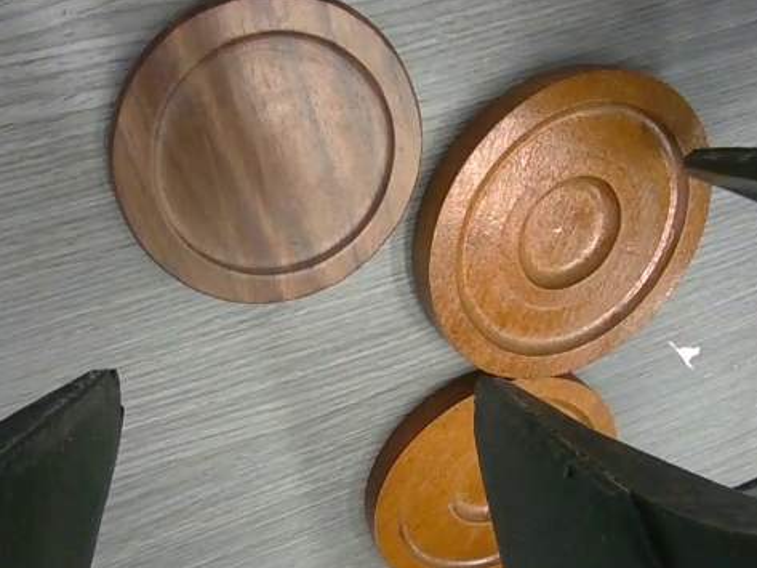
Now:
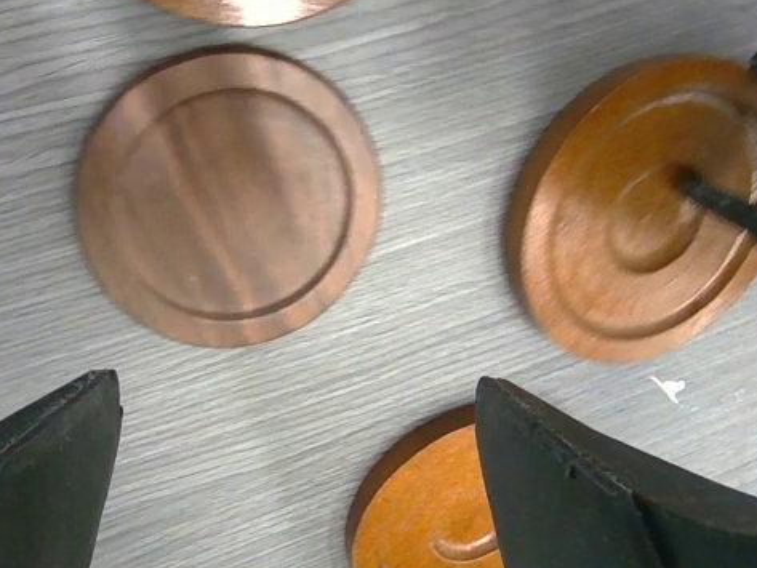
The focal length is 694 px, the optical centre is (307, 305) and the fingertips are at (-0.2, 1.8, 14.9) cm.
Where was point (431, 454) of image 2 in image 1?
[458, 414]
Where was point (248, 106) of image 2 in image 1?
[293, 51]
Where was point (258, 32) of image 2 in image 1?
out of view
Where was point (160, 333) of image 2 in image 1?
[193, 287]
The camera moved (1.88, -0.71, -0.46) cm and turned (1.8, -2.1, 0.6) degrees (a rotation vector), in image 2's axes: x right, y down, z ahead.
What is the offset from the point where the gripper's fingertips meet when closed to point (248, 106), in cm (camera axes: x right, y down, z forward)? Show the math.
Match in image 1: (293, 51)
Lens distortion: small
Without the rotation = (293, 51) rotated by (-1.8, 2.1, -0.6) degrees = (316, 76)
Shift in x = 316 - 248 = 68 px
Pixels from centre = 316 - 307 = 9 px
Depth = (focal length * move right - pixels from centre * move ahead) / shift = (694 * 1.88 - 9 * (-0.46)) / 68 = (1304.72 - (-4.14)) / 68 = 1308.86 / 68 = 19.2 cm
Right of the camera = (x - centre x) * depth / focal length = (248 - 307) * 19.2 / 694 = -1.6 cm
Down from the camera = (y - centre y) * depth / focal length = (106 - 305) * 19.2 / 694 = -5.5 cm
From the fingertips = (right, down, depth) - fingertips = (-1.6, -5.5, 19.2) - (-0.2, 1.8, 14.9) = (-1.4, -7.3, 4.3) cm
Would closing now pinch that exact spot? no
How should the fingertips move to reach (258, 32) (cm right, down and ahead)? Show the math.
Match in image 1: out of view, so can't triangulate
Depth: about 18.9 cm
Right of the camera = (x - centre x) * depth / focal length = (258 - 307) * 18.9 / 694 = -1.3 cm
Down from the camera = (y - centre y) * depth / focal length = (32 - 305) * 18.9 / 694 = -7.4 cm
From the fingertips = (right, down, depth) - fingertips = (-1.3, -7.4, 18.9) - (-0.2, 1.8, 14.9) = (-1.1, -9.2, 4.0) cm
Would closing now pinch that exact spot? no
